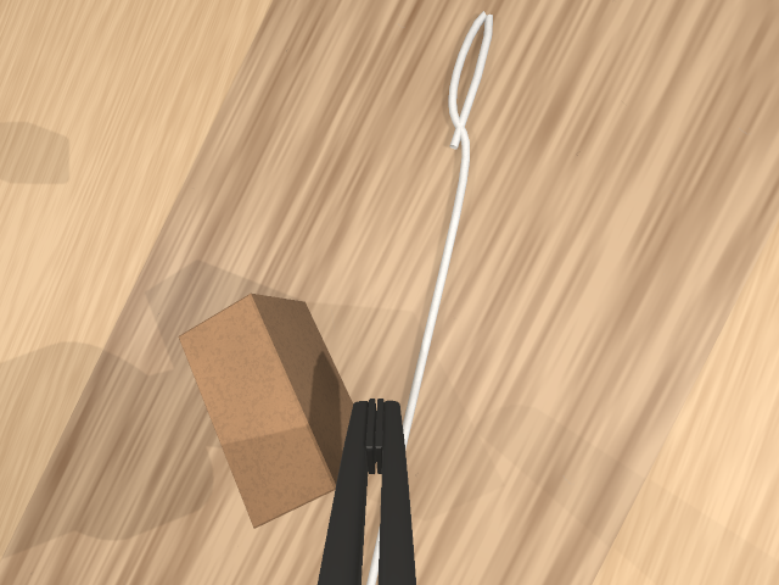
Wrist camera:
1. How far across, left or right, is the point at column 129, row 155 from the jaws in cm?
16.1 cm left
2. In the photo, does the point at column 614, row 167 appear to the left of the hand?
No
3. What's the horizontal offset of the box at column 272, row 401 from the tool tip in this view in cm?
4.0 cm left
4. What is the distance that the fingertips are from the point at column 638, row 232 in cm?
13.9 cm
